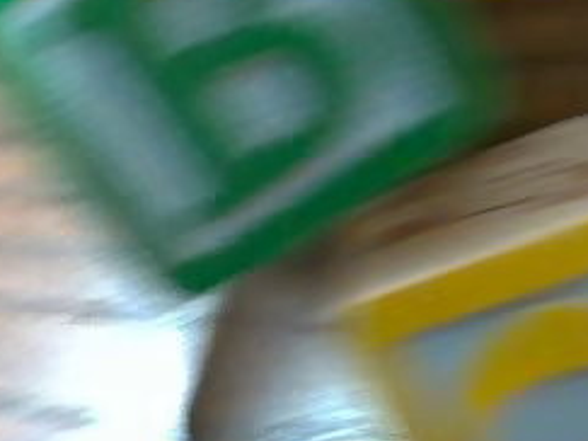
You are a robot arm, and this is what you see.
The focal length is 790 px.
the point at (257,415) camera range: 10.0cm
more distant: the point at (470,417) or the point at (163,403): The point at (163,403)
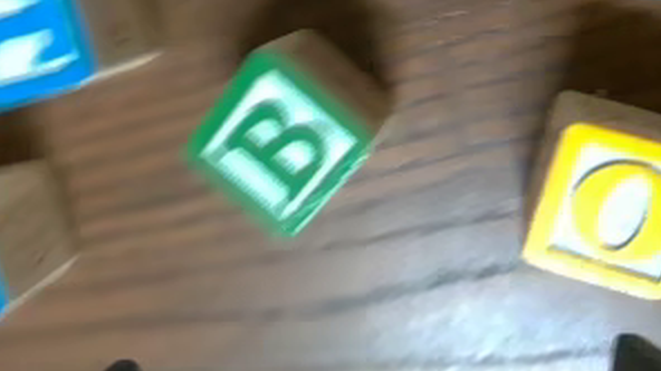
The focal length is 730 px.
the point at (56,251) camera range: 19.9cm
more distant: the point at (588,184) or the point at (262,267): The point at (262,267)
